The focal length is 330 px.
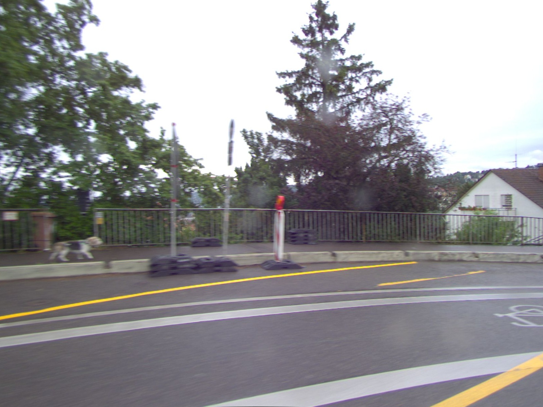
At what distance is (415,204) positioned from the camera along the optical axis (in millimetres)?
12174

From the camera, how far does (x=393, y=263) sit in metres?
7.77

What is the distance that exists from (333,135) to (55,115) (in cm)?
957

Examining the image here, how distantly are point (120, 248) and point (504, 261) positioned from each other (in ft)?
31.6

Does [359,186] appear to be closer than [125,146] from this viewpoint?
No

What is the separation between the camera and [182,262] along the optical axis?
6.09 m

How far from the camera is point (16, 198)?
8.38 meters

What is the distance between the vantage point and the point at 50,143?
9773 mm

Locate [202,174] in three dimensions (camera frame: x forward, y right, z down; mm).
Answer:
(11932, -2488, -1017)

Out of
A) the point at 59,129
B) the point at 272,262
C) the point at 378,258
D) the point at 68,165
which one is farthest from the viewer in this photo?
the point at 59,129

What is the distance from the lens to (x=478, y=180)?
36.5 m

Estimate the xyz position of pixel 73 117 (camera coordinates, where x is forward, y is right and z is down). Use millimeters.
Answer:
(11972, -7225, -3014)

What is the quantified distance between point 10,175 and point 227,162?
6.25m

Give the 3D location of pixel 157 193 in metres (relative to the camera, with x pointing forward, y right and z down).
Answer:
(10.22, -3.52, -0.29)

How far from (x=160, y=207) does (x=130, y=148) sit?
192 centimetres

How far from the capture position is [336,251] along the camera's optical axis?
308 inches

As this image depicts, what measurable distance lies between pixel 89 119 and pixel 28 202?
416cm

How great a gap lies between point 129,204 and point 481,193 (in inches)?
1472

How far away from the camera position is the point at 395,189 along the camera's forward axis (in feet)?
37.9

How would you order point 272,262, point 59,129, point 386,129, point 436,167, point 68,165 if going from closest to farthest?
point 272,262 < point 68,165 < point 59,129 < point 386,129 < point 436,167

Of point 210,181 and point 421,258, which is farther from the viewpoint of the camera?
point 210,181

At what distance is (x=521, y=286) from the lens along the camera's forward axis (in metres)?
6.19

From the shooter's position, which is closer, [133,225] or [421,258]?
[421,258]
